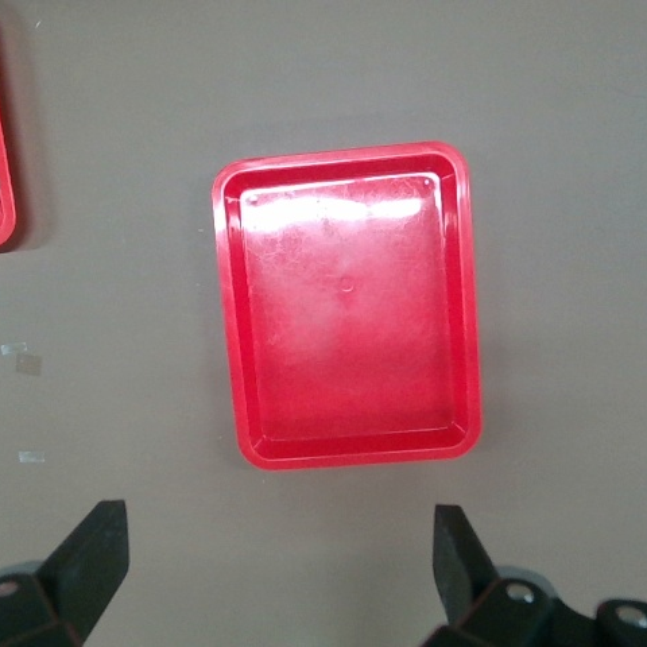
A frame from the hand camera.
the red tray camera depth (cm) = 57.5
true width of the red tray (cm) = 26.5
